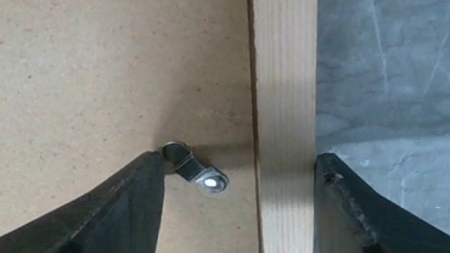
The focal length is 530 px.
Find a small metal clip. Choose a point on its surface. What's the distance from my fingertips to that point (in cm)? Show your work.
Where the fingertips would meet: pixel (238, 162), depth ≈ 14.9 cm
Small metal clip: pixel (193, 170), depth ≈ 15.4 cm
Ahead = object depth - fingertip depth = 15.4 - 14.9 = 0.5 cm
Right of the fingertips ≈ -1.3 cm
Down from the fingertips ≈ 0.3 cm
Straight-line distance = √(ahead² + right² + down²) = √(0.5² + (-1.3)² + 0.3²) = 1.4 cm
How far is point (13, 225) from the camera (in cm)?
17.1
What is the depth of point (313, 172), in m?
0.143
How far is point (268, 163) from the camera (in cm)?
14.1
